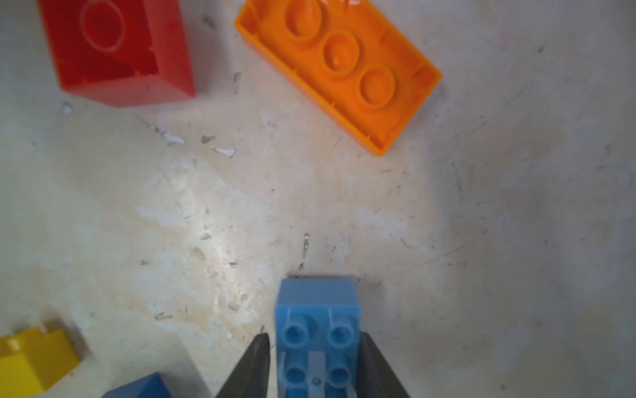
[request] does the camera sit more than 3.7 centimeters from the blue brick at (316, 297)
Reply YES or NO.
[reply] YES
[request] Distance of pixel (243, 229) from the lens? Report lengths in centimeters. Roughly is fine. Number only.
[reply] 10
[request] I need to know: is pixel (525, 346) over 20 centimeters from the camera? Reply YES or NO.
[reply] NO
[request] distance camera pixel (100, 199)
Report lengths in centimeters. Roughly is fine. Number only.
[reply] 10
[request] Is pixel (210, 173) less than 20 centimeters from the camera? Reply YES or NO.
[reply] YES
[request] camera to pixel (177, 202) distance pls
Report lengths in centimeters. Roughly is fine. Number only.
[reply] 10
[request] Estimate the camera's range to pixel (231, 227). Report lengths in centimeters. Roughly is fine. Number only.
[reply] 10
